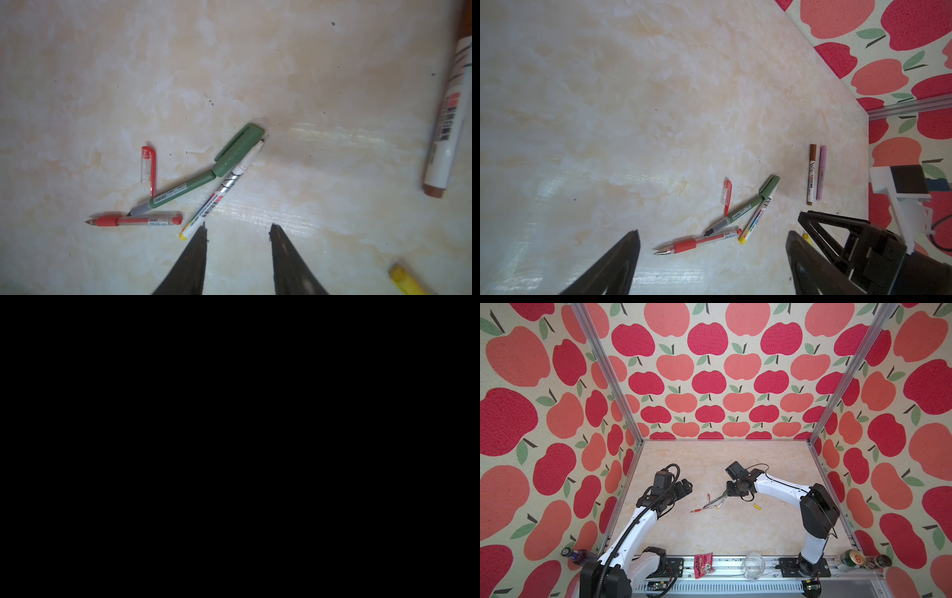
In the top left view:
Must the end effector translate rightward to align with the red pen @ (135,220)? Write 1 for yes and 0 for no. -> 0
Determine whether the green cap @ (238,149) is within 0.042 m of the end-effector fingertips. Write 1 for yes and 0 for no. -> 0
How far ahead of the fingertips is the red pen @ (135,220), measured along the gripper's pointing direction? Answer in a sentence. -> Along the gripper's pointing direction, the red pen @ (135,220) lies ahead of the fingertips by 0.070 m.
